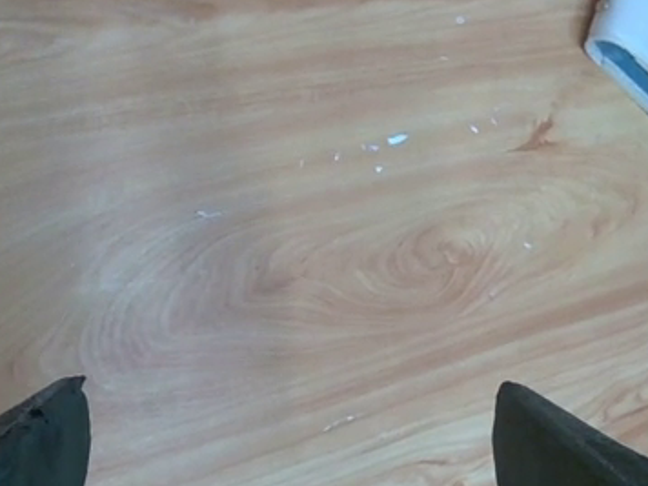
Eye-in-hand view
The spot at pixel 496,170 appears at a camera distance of 12.3 in.
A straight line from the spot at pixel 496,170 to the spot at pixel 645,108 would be 3.9 in long.
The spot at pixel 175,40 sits 9.3 in from the camera.
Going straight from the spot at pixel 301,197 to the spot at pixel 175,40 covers 2.5 in.
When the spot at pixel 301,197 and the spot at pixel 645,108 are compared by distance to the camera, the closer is the spot at pixel 301,197.
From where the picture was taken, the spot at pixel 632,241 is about 14.3 in away.
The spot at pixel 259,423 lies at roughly 10.1 in from the camera.
